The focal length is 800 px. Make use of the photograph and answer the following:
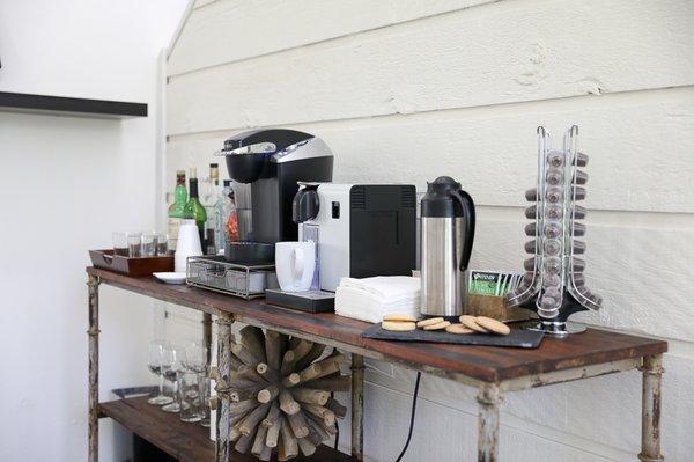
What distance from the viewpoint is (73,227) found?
9.61 ft

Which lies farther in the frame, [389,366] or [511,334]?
[389,366]

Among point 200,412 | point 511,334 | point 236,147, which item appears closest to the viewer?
point 511,334

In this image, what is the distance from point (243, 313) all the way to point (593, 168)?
30.5 inches

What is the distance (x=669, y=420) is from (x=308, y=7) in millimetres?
1488

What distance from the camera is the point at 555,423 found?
65.2 inches

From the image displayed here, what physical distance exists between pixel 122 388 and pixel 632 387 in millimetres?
2065

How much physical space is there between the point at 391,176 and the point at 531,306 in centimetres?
71

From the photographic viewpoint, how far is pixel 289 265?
1.75m

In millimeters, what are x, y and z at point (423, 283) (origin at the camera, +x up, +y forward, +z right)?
(-97, 1499, 144)

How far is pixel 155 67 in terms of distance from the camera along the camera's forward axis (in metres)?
3.10

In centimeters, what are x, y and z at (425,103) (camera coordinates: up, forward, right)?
(31, 194, 19)

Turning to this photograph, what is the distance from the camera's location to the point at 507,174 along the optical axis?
1751 millimetres

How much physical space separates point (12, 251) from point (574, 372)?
2.18 m

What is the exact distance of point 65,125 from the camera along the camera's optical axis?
9.49 feet

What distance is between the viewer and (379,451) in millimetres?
2109

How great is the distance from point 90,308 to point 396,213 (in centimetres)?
117

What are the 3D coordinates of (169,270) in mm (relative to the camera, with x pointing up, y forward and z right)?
(-117, 2396, -530)

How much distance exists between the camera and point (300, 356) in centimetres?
200

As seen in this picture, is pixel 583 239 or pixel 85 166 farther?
pixel 85 166

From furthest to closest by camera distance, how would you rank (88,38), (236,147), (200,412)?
(88,38) > (200,412) > (236,147)

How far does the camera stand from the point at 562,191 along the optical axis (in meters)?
1.40

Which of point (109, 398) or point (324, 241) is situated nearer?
point (324, 241)
